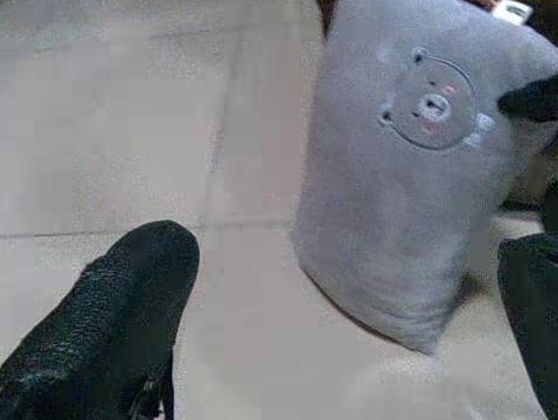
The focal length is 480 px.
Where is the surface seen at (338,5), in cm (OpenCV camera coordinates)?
(6.0, -20.4, 48.0)

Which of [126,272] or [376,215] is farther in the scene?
[376,215]

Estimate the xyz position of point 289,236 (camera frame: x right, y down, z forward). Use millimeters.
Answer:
(17, 40, 722)

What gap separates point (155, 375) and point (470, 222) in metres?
0.417

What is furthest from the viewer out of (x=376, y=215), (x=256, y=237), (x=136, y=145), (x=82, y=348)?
(x=136, y=145)

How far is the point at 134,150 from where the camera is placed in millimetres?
889

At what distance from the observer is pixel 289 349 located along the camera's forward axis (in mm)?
619

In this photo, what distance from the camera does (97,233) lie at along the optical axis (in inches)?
31.23

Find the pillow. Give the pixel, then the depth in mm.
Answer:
[418,142], 420 mm

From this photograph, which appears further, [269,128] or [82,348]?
[269,128]

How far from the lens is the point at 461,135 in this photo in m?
0.397

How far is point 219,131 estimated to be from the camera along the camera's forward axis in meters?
0.883

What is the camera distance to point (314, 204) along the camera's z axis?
564 millimetres

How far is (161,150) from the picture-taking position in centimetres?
87.8

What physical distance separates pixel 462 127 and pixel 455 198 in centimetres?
6.7

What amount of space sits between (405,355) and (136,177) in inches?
21.01

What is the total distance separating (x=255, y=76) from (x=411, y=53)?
0.581 metres

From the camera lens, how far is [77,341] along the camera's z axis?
0.208 feet
